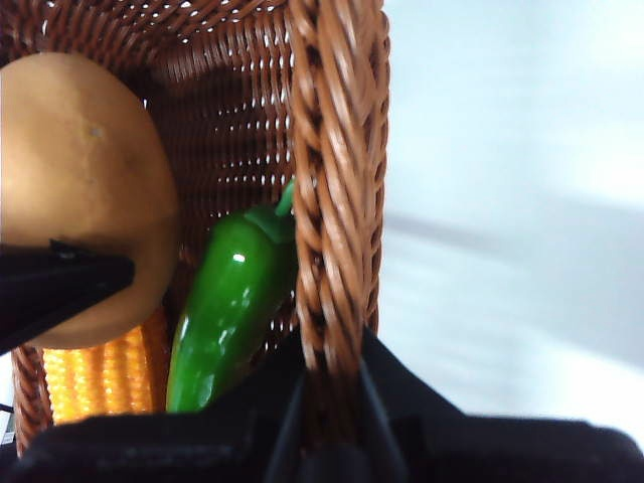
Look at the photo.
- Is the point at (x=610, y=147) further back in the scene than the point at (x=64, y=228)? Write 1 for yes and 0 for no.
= 1
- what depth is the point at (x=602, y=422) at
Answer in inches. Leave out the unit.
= 8.1
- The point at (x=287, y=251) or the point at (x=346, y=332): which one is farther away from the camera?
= point at (x=287, y=251)
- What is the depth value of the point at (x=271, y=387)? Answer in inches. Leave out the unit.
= 3.5
